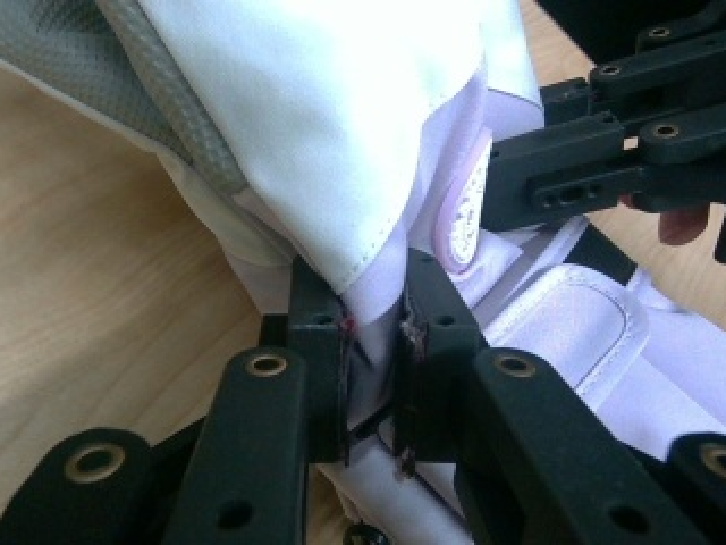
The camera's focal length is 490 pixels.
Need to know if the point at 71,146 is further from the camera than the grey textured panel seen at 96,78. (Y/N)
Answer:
Y
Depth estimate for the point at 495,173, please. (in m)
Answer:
Somewhere near 0.120 m.
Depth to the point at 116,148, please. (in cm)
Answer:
15.2 cm from the camera.
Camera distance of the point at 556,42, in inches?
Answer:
13.6 in.
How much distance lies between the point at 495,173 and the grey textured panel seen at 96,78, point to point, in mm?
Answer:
Roughly 87 mm in a straight line.
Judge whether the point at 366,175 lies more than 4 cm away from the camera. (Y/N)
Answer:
Y
